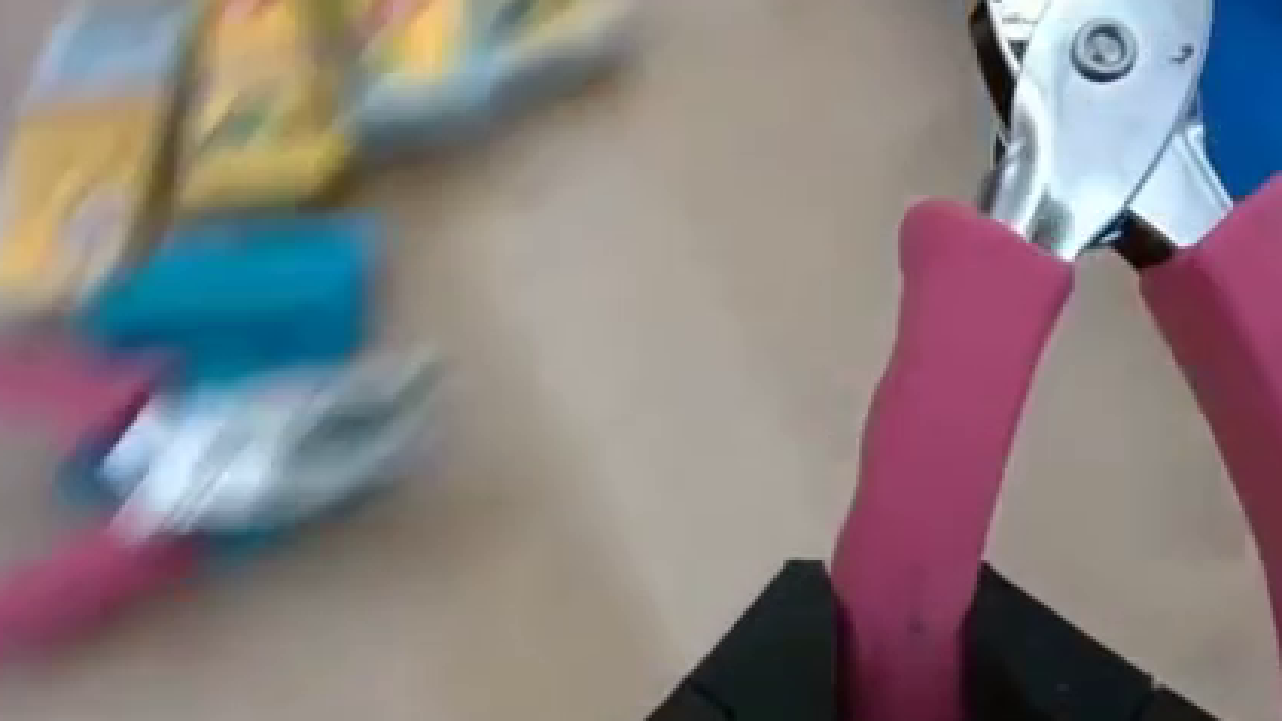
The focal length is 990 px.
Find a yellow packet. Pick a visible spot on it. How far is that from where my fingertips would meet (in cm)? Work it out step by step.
Where the fingertips would meet: at (883, 602), depth ≈ 10.9 cm
Yellow packet: at (266, 156), depth ≈ 24.6 cm
Ahead = object depth - fingertip depth = 24.6 - 10.9 = 13.7 cm
Right of the fingertips ≈ -14.1 cm
Down from the fingertips ≈ -8.8 cm
Straight-line distance = √(ahead² + right² + down²) = √(13.7² + (-14.1)² + (-8.8)²) = 21.5 cm
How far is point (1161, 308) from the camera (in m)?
0.106
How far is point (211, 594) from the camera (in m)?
0.212
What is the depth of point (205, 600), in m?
0.212
